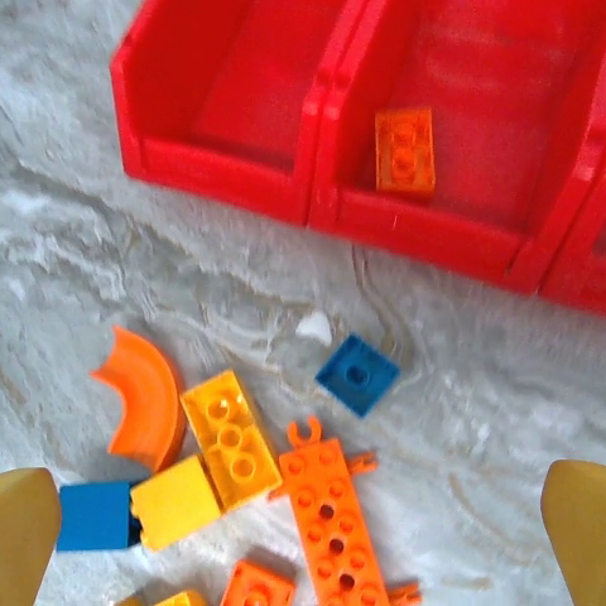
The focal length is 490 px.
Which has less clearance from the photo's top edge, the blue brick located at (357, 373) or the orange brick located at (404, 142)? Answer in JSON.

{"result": "the orange brick"}

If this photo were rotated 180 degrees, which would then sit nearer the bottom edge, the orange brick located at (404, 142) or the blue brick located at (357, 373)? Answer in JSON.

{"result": "the orange brick"}

